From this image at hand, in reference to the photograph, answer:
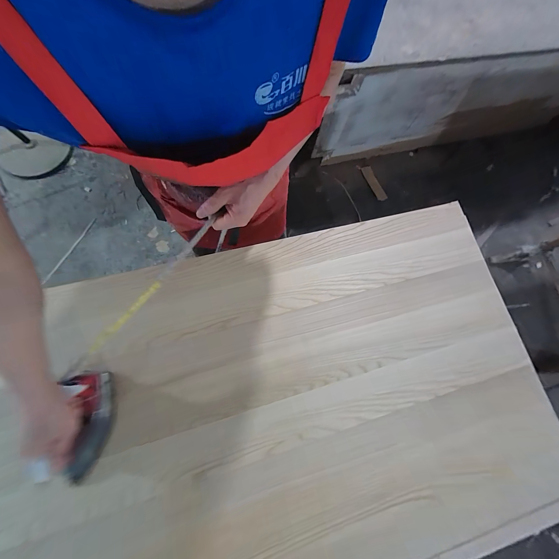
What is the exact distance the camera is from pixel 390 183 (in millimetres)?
1610

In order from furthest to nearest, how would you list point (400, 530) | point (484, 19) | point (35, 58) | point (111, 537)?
point (484, 19) → point (400, 530) → point (111, 537) → point (35, 58)

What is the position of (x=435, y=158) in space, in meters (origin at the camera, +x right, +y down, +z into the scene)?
(1.049, -0.810, 1.594)

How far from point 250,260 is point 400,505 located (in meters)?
0.673

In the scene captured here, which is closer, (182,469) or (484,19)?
(182,469)

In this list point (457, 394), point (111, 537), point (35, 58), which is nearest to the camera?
point (35, 58)

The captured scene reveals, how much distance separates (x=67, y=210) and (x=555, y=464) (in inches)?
81.28

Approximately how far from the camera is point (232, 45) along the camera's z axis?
0.656ft

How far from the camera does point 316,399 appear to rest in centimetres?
54.5

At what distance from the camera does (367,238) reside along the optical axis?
0.689 m

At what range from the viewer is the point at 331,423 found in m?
0.540

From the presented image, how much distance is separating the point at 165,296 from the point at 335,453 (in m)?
0.617

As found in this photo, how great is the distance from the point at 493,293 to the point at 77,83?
915mm

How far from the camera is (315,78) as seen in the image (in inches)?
10.36

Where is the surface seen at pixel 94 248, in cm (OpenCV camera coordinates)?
(-101.1, -17.1, 129.6)

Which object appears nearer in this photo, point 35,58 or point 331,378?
point 35,58

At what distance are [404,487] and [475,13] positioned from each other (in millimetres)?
1654

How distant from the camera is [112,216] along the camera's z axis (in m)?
1.358

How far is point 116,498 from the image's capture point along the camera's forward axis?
471 millimetres

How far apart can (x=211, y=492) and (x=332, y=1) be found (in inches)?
32.33

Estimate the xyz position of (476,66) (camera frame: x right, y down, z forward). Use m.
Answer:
(1.045, -1.129, 1.257)

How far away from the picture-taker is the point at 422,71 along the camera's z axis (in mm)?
1099

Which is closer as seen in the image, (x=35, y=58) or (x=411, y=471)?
(x=35, y=58)
